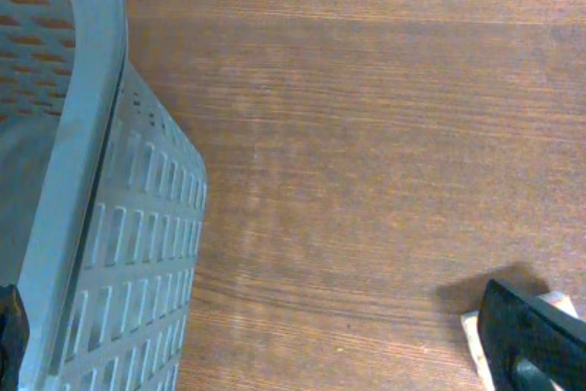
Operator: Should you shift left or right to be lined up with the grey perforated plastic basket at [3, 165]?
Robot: Left.
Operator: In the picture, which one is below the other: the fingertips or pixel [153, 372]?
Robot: Pixel [153, 372].
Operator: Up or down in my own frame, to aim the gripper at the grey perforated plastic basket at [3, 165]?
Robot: Down.
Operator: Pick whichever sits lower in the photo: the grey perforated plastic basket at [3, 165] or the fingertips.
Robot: The fingertips.
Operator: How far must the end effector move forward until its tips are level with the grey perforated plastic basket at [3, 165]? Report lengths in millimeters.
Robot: ~325 mm.
